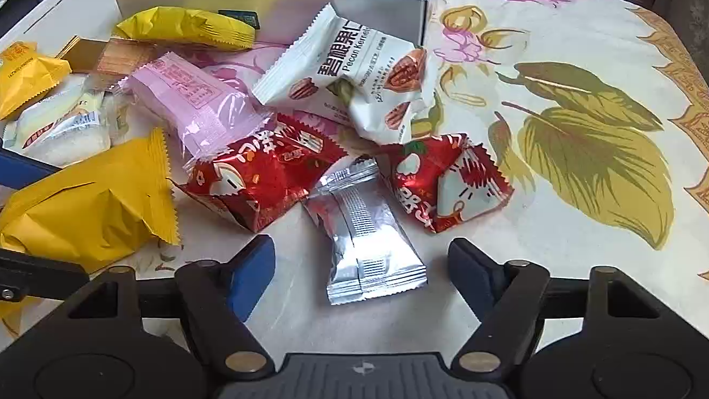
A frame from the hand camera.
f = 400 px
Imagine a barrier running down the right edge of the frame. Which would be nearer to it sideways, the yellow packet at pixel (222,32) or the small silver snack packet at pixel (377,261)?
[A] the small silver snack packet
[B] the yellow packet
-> [A] the small silver snack packet
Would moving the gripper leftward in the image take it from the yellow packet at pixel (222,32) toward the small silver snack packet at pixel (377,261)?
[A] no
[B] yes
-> [A] no
